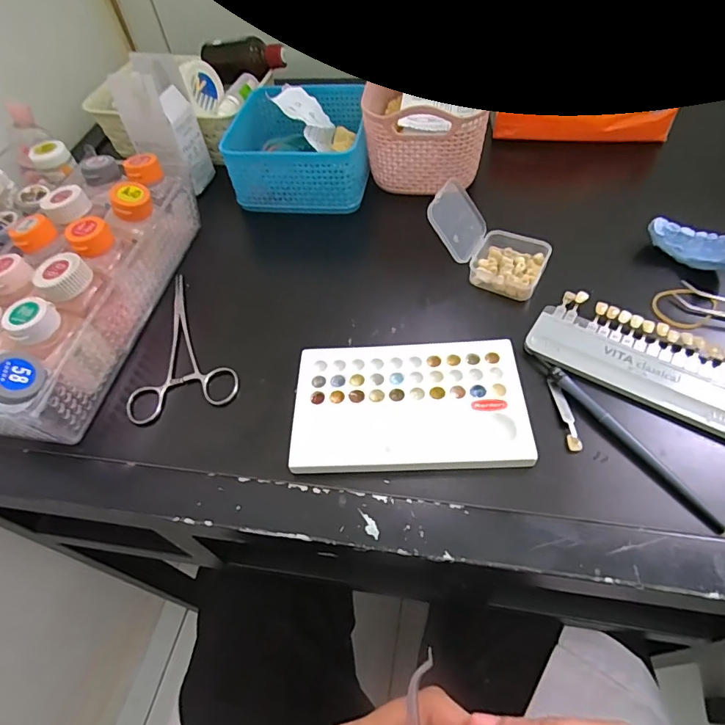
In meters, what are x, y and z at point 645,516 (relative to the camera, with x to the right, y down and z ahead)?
(0.163, 0.089, 0.269)

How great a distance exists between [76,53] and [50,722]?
856 millimetres

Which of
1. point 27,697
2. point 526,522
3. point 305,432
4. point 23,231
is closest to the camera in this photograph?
point 526,522

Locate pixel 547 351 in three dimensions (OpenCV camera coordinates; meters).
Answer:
(0.132, -0.008, 0.330)

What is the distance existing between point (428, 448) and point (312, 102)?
37.3 centimetres

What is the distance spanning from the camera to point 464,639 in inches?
15.45

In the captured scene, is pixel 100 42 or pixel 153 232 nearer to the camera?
pixel 153 232

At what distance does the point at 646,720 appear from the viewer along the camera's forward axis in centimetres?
30.7

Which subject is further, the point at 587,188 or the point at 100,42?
the point at 100,42

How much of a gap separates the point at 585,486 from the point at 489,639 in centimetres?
18.3

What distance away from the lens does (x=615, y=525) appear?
26.3 centimetres

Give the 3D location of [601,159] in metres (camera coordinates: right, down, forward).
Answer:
(0.258, -0.219, 0.502)

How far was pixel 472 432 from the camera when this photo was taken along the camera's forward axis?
29.7cm

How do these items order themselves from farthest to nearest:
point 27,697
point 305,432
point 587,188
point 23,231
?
point 27,697
point 587,188
point 23,231
point 305,432

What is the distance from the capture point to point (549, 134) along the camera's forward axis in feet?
1.601

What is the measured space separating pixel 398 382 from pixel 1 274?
29.1 centimetres

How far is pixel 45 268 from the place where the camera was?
12.74 inches

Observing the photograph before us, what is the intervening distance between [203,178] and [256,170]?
95 millimetres

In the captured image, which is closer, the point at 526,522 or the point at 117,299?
the point at 526,522

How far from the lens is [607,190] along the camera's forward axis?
1.693 ft

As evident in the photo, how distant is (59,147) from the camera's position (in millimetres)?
413

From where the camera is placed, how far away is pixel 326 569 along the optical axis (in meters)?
0.382

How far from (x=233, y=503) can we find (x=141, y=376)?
14.0 centimetres
